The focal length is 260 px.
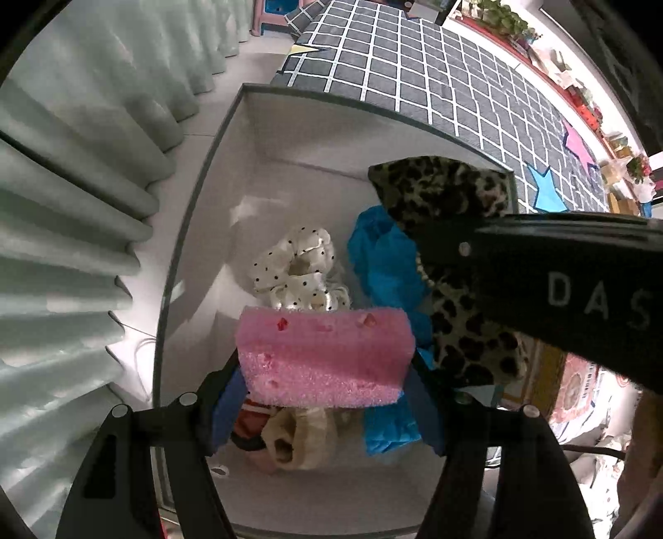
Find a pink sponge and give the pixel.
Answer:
(323, 357)

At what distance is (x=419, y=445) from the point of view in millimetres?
190

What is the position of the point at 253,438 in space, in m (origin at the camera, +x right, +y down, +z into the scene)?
(-0.054, 0.117, 0.160)

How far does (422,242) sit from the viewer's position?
4.41 inches

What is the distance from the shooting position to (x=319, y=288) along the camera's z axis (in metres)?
0.154

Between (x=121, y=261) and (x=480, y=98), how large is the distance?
978mm

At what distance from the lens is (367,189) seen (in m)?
0.227

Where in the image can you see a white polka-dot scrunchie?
[296, 270]

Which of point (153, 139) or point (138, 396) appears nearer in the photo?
point (153, 139)

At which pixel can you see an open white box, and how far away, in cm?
(265,137), 17.9 cm

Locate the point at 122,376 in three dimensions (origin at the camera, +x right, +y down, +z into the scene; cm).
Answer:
(-74.7, 34.6, 66.9)

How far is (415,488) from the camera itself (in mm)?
168

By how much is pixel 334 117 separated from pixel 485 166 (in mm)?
118

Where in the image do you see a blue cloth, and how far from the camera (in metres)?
(381, 257), 0.181 metres

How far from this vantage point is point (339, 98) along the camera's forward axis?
130 millimetres

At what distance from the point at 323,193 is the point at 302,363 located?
0.170 metres

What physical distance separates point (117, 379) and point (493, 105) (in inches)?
51.38

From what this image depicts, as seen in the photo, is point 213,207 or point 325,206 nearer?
point 213,207

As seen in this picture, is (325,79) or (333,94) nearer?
(333,94)

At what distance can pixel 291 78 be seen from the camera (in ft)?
0.752

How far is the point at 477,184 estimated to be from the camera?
0.077 m
